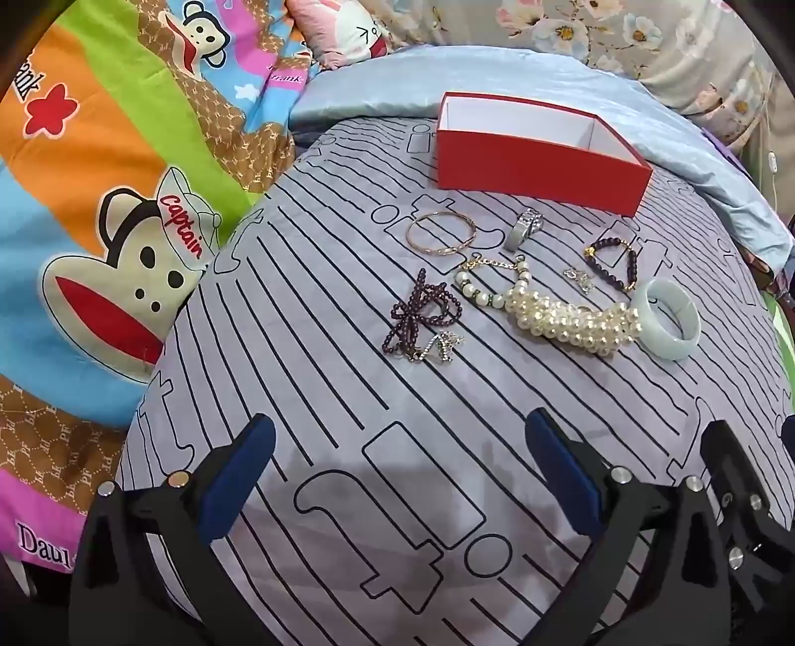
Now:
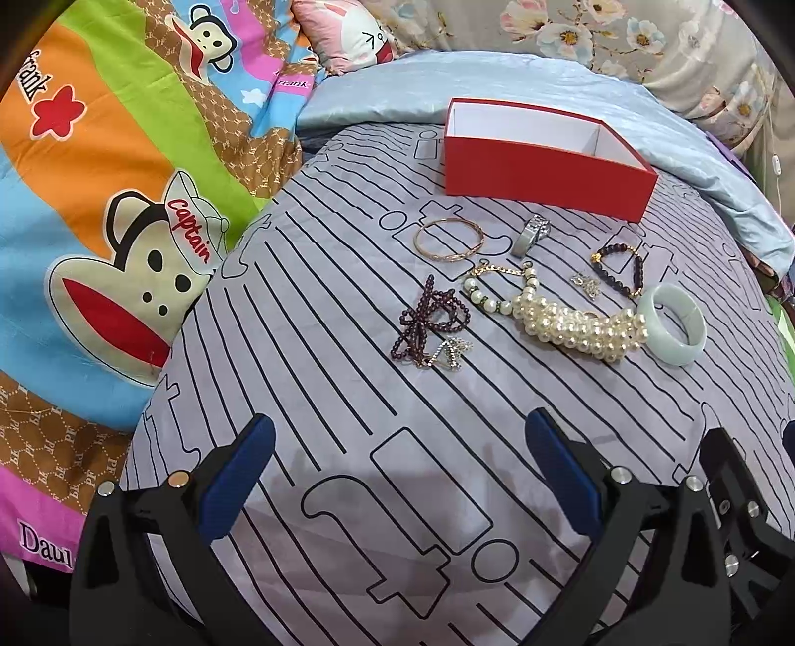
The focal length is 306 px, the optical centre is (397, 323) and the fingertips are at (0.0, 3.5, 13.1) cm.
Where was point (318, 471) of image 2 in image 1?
[310, 466]
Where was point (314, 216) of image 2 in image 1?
[306, 210]
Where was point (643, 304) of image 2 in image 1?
[636, 298]
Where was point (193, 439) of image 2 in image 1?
[186, 435]
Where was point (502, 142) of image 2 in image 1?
[496, 136]
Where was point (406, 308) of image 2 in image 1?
[398, 302]
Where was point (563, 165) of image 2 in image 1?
[557, 159]
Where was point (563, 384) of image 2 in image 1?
[556, 378]
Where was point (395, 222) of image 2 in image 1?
[387, 216]
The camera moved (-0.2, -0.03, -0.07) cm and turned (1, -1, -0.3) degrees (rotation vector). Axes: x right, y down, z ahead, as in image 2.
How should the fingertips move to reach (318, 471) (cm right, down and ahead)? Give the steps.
Match in image 1: (310, 466)
Lens distortion: too large to triangulate
Estimated depth ≈ 15.5 cm
Right of the camera ≈ -4.5 cm
Down from the camera ≈ 8.4 cm
From the fingertips = (right, down, depth) - fingertips = (-4.5, 8.4, 15.5) - (0.0, 3.5, 13.1) = (-4.5, 4.9, 2.4) cm
Is that point where the fingertips would close? no
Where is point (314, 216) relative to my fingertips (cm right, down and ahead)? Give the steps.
Match in image 1: (306, 210)
Lens distortion: small
Without the rotation = (306, 210) rotated by (-1, 1, 0.3) degrees = (313, 216)
Parallax in x = 313 - 314 = -1 px, too small to triangulate
Estimated depth ≈ 29.0 cm
Right of the camera ≈ -8.4 cm
Down from the camera ≈ -10.9 cm
From the fingertips = (right, down, depth) - fingertips = (-8.4, -10.9, 29.0) - (0.0, 3.5, 13.1) = (-8.4, -14.4, 15.9) cm
Is that point where the fingertips would close? no
